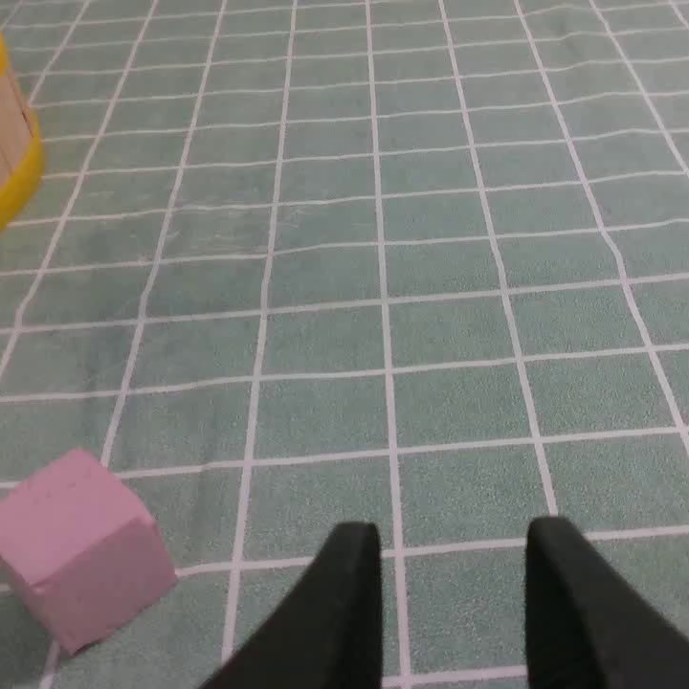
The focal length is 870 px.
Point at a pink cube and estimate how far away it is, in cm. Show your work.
Location: (71, 546)
Opposite edges: (31, 475), (130, 620)
Size in pixels = √((130 - 31)² + (620 - 475)²) = 176 px
Real size ≈ 4.9 cm
Depth = focal length · real size / size in pixels = 870 · 4.9 / 176 = 24.2 cm
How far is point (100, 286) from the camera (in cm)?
36.8
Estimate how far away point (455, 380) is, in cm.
31.5
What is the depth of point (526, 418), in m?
0.299
